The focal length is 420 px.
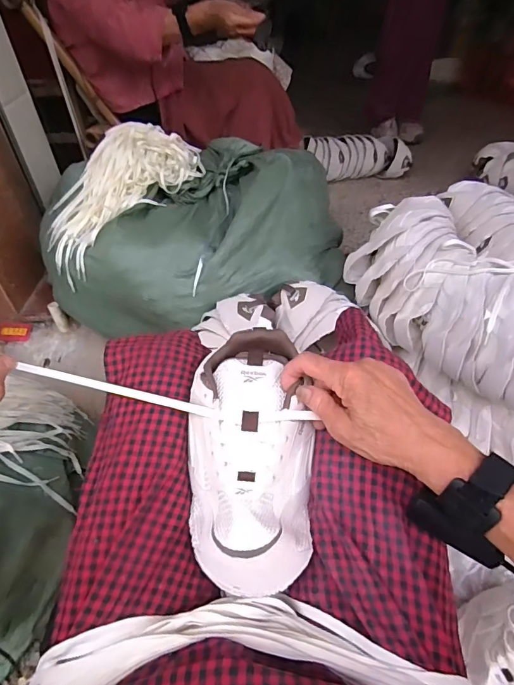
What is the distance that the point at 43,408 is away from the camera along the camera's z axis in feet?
2.299

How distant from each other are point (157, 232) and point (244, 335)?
1.557 feet

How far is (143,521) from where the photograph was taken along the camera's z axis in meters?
0.380

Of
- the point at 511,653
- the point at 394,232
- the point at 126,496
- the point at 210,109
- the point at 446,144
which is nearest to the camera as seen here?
the point at 126,496

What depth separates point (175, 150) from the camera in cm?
91.5

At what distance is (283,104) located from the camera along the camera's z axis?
4.124ft

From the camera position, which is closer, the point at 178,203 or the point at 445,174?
the point at 178,203

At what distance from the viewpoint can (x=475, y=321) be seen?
0.686m

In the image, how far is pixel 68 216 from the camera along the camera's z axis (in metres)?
0.899

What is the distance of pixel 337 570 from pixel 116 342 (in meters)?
0.319

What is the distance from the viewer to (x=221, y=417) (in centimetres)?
38.8

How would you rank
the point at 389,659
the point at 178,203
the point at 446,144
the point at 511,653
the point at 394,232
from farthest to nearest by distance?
the point at 446,144 > the point at 178,203 > the point at 394,232 > the point at 511,653 > the point at 389,659

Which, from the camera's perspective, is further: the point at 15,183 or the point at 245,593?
the point at 15,183

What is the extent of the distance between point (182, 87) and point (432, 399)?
1.119 m

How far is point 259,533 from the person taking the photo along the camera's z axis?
1.145ft

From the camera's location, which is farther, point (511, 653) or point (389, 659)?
point (511, 653)

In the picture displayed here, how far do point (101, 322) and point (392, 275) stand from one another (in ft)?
2.006

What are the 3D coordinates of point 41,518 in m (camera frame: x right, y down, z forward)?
(-0.312, 0.255, 0.614)

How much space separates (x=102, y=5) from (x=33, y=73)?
345 millimetres

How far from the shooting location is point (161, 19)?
958 millimetres

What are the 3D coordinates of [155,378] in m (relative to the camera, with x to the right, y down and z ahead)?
(-0.105, 0.037, 0.437)

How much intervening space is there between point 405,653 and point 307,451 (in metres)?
0.165

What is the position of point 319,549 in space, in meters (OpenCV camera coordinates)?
(0.055, 0.179, 0.367)
